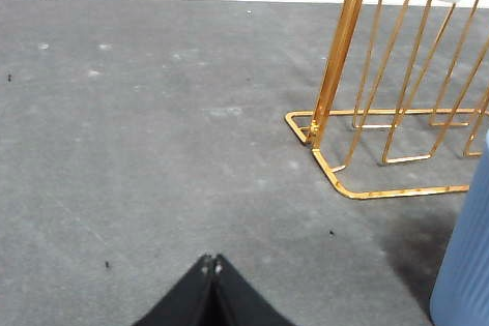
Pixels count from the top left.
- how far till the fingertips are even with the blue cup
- 7 centimetres
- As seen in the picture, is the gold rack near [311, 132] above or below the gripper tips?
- above
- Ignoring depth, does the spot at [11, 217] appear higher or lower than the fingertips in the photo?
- higher
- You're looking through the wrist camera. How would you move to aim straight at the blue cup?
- 13 centimetres to the right, then 6 centimetres down
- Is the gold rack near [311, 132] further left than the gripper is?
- no
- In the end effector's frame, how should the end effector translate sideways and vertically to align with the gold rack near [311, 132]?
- 8 centimetres to the right, then 3 centimetres down
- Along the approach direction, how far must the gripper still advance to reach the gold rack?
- 27 centimetres
